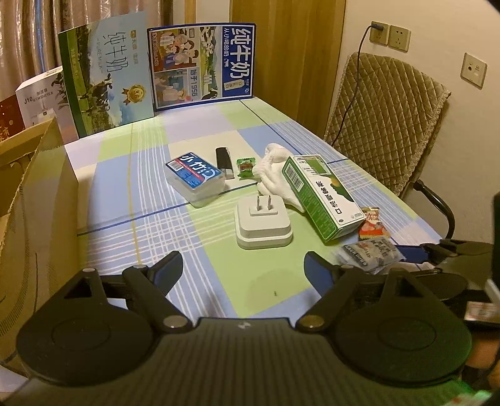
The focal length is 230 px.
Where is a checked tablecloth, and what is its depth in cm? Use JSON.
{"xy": [131, 187], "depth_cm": 33.2}
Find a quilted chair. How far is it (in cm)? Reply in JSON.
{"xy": [384, 118], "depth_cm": 67.5}
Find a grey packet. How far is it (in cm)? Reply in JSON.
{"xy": [370, 253], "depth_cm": 20.2}
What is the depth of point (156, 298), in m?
0.072
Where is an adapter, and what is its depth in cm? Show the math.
Location: (264, 223)
Edge pixels: (261, 195), (265, 248)
Size in the image = √((265 - 261)² + (248 - 195)²) = 53 px
Actual size ≈ 6.2 cm
Distance from the camera = focal length × actual size / size in the image = 230 × 6.2 / 53 = 26.9 cm
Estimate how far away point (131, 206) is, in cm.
30.3
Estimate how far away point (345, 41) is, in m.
0.743
